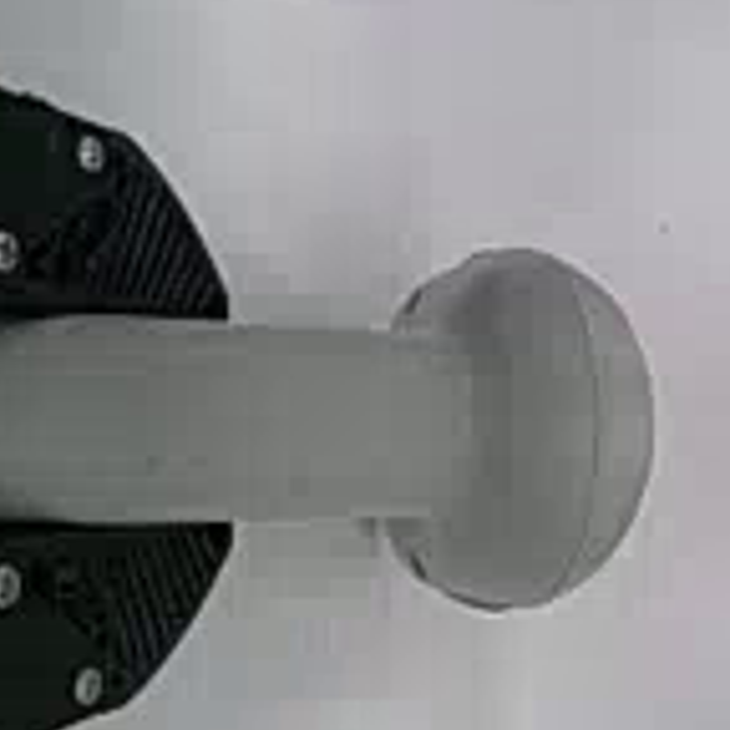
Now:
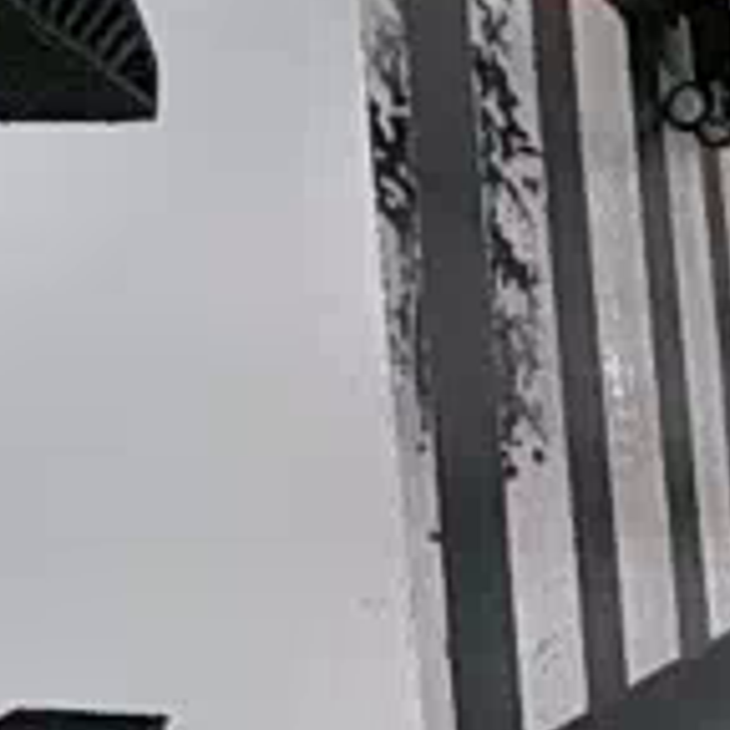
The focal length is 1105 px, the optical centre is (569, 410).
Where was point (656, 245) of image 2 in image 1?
out of view
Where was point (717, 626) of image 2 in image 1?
out of view
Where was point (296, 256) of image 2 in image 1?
out of view
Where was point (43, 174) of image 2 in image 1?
out of view
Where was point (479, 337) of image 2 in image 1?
out of view
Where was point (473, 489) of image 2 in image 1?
out of view
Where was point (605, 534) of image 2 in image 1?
out of view
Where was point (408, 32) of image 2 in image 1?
out of view
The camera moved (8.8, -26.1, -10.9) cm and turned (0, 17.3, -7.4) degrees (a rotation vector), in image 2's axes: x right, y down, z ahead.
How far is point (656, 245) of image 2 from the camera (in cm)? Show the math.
Match in image 1: out of view, so can't triangulate
Depth by eye: about 401.7 cm
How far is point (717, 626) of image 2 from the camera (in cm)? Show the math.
Match in image 1: out of view, so can't triangulate
Depth by eye: about 421.3 cm
